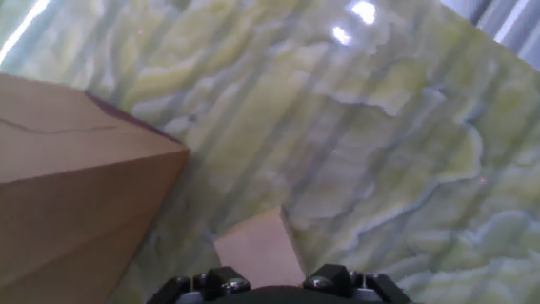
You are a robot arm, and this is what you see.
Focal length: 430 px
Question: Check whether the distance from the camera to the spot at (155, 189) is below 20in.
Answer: Yep.

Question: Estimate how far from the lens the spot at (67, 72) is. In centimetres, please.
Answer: 33.9cm.

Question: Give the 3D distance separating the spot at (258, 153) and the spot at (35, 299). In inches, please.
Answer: 7.1in.

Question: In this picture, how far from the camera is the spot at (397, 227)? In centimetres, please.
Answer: 32.9cm.

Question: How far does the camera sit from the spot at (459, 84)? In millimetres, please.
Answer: 328mm.

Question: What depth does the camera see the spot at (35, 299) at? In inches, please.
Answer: 7.6in.

